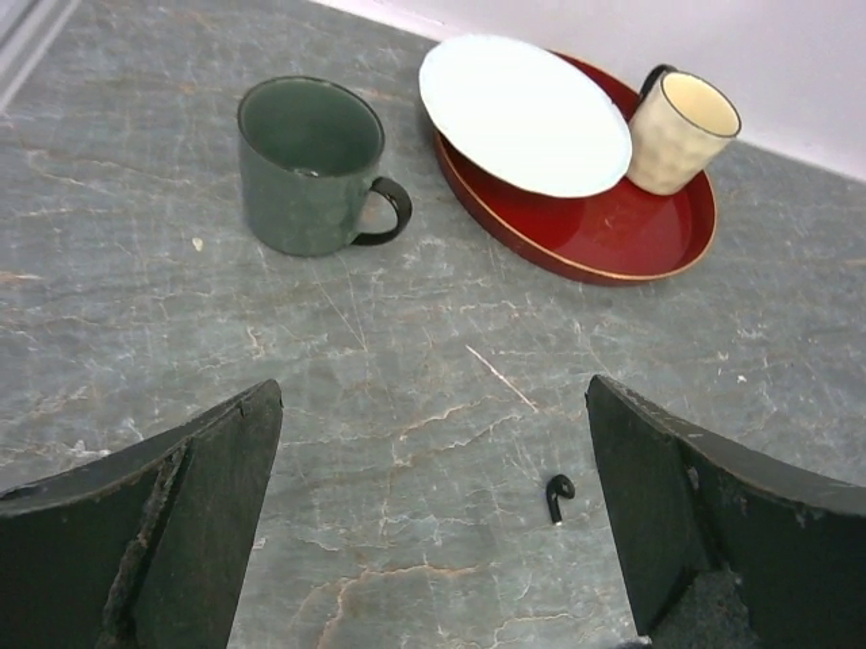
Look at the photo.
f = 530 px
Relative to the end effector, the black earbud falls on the right.
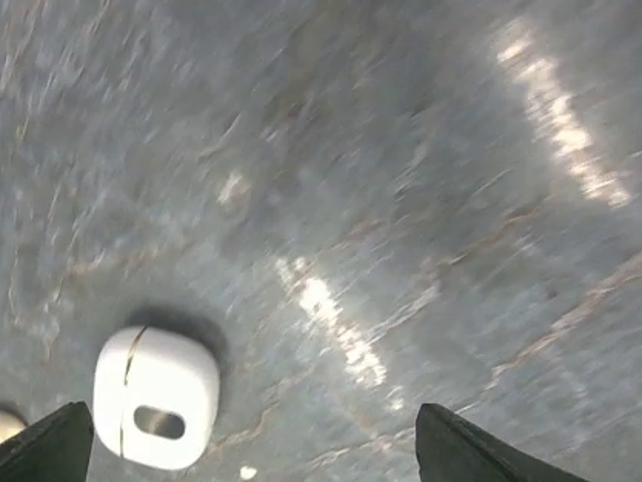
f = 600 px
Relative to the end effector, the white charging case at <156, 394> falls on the left.
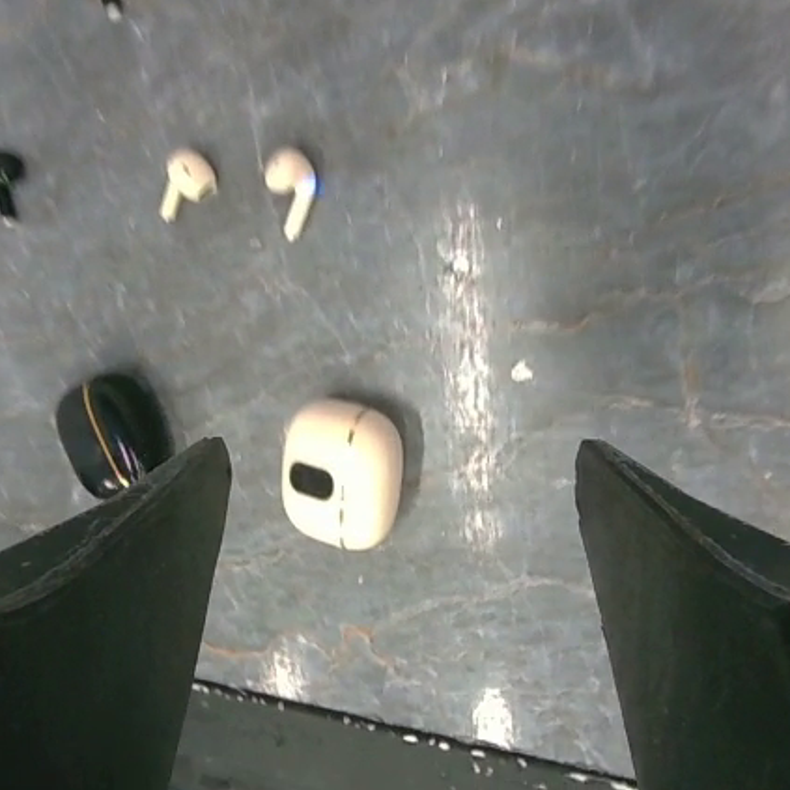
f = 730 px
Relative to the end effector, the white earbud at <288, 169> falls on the left.
